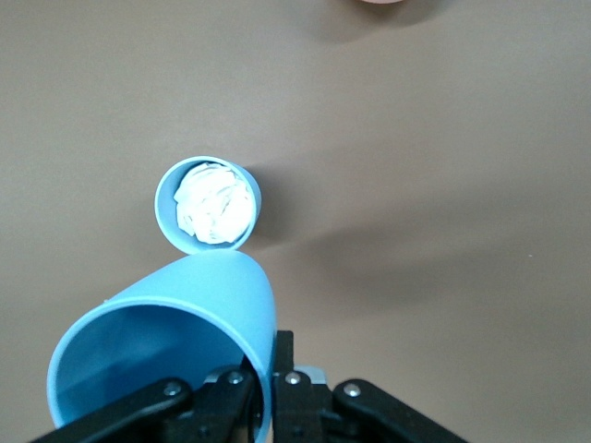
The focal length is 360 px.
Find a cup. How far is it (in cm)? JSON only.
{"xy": [199, 314], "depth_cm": 11.9}
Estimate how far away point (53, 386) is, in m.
0.123
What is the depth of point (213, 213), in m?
0.296
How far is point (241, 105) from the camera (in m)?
0.361
